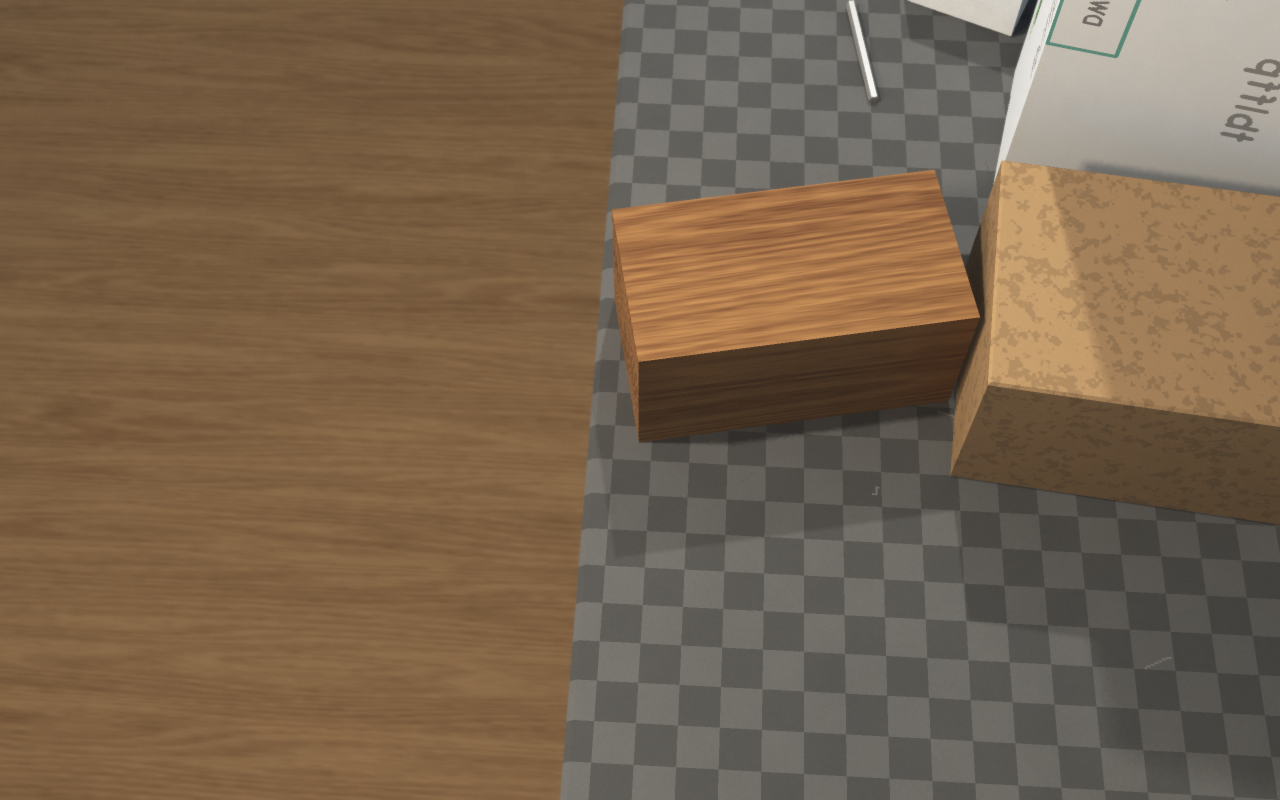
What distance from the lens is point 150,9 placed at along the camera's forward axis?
5.768ft

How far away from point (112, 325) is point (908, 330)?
129.2cm

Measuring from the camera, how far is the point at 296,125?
5.487ft

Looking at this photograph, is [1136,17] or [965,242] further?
[965,242]

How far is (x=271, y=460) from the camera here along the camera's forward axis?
1467mm

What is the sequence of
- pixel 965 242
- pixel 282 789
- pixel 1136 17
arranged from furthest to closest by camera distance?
pixel 282 789, pixel 965 242, pixel 1136 17

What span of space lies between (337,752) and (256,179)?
0.658m

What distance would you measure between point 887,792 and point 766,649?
51mm

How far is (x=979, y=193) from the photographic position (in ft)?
1.629

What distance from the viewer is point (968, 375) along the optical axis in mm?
436

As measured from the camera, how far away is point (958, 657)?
41.8 cm

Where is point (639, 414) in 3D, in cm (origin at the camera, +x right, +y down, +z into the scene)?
(0.0, 0.4, 43.5)

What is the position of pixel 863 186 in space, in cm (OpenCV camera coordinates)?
(6.6, -6.3, 43.7)

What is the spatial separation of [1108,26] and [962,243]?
0.309 ft

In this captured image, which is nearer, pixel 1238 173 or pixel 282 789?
pixel 1238 173

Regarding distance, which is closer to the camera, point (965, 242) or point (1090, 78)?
point (1090, 78)

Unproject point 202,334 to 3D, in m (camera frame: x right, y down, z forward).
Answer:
(-0.455, -0.068, 1.538)

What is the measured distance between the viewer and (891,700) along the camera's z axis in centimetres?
41.2

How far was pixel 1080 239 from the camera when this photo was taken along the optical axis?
1.372ft

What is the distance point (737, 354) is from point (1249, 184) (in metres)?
0.172

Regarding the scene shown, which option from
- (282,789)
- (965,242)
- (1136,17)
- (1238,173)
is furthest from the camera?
(282,789)

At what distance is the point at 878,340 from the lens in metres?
0.418

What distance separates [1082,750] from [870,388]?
11.8 centimetres
